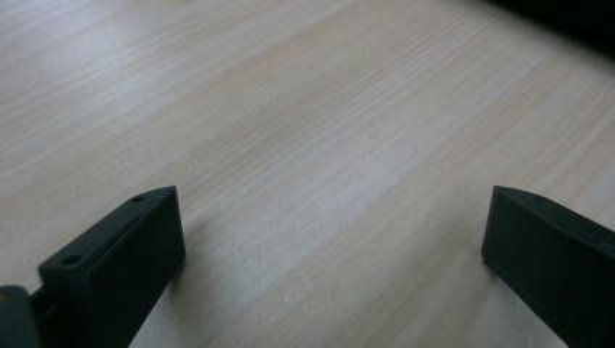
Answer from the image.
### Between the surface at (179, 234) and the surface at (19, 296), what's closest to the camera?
The surface at (19, 296) is nearer.

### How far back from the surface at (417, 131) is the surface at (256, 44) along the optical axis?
By about 2.2 cm.

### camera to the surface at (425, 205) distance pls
Somewhere near 11.5 cm.

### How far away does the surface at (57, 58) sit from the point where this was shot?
Around 14.6 cm.

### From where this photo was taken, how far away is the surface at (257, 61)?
The camera is 14.7 cm from the surface at (257, 61).

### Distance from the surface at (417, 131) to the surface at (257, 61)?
I'd say 7.9 cm.

